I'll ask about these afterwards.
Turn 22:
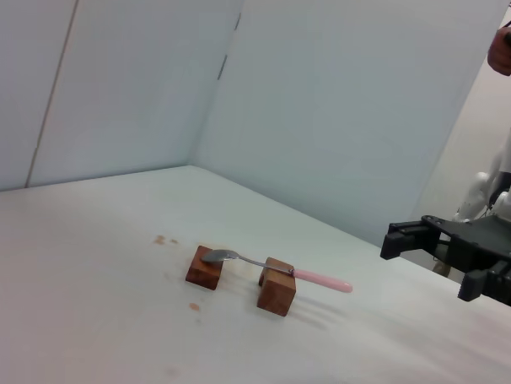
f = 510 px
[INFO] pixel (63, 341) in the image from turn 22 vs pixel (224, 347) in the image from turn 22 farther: pixel (224, 347) in the image from turn 22
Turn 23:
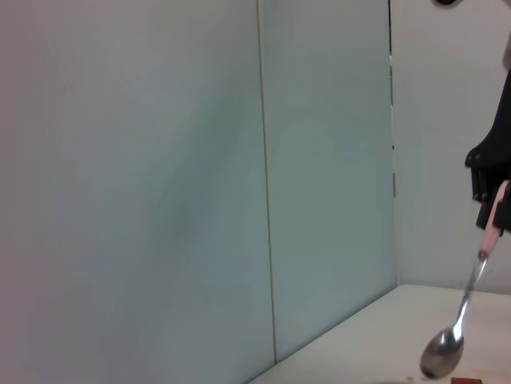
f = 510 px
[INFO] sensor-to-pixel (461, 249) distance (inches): 34.1
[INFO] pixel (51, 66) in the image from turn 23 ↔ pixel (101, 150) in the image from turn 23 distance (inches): 2.9
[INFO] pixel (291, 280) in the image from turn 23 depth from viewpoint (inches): 25.5
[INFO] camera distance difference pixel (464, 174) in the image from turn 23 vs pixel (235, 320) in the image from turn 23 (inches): 10.9
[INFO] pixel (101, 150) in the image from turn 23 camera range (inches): 16.2
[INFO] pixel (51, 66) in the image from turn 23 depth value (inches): 14.7
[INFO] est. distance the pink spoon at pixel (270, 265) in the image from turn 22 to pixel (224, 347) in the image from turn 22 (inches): 4.9
